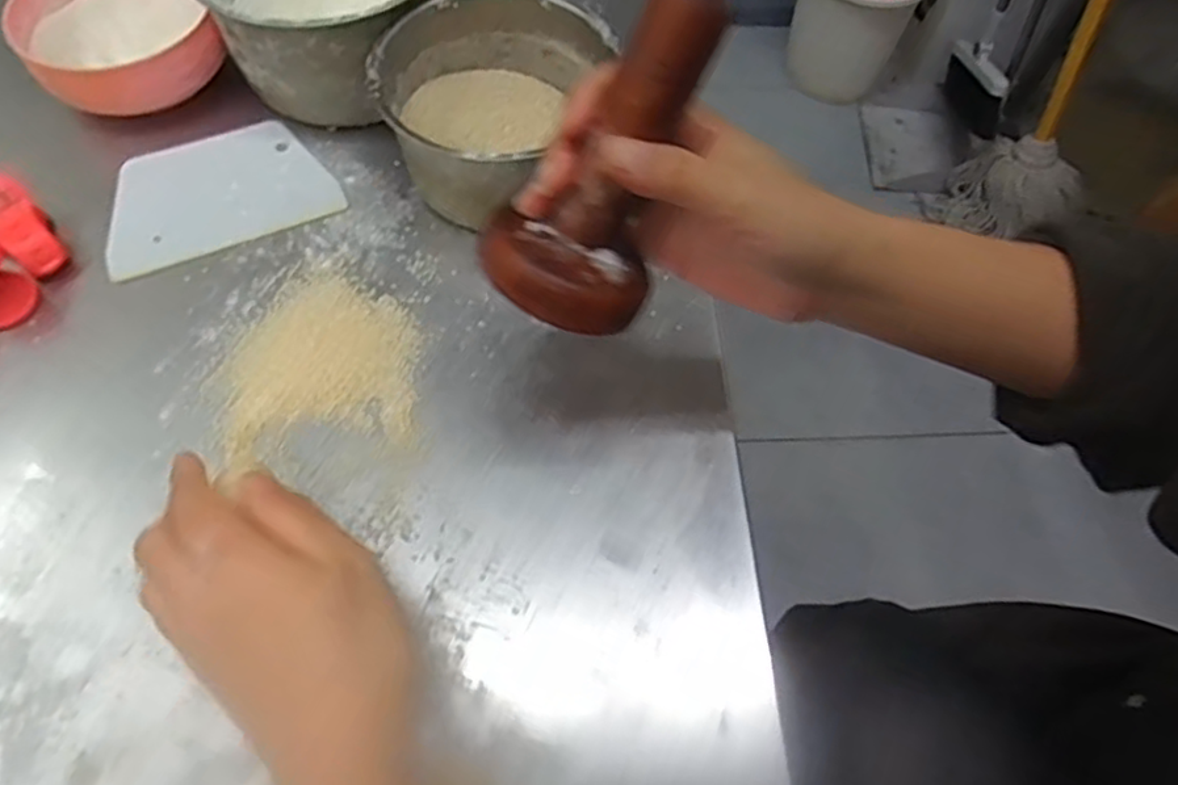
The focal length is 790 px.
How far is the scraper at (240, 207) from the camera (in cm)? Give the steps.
Opposite edges: (105, 258), (340, 183)
Real size ≈ 14.3 cm
Size in the image = √((340 - 105)² + (258 - 183)²) = 247 px
Depth = focal length × real size / size in the image = 790 × 14.3 / 247 = 45.7 cm
